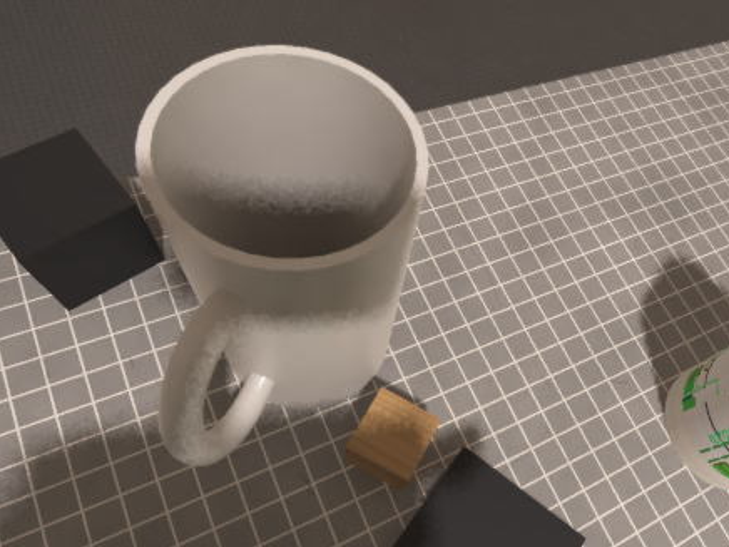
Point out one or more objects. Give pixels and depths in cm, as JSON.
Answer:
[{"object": "mug", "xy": [280, 193], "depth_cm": 21.1}, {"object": "block", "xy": [392, 439], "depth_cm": 20.0}]

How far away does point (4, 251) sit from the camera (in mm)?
258

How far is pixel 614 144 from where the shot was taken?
30.7 cm

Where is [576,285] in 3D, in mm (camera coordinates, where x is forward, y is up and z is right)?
(263, -6, 104)

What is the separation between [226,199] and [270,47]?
55 millimetres

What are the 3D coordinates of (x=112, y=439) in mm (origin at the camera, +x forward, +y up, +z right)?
(223, -62, -89)

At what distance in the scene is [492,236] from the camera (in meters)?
0.274

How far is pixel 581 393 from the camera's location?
0.237m

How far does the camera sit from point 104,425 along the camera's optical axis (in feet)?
0.740

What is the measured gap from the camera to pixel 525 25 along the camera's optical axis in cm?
154.8

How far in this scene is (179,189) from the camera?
167 mm

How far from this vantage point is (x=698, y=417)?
0.208m
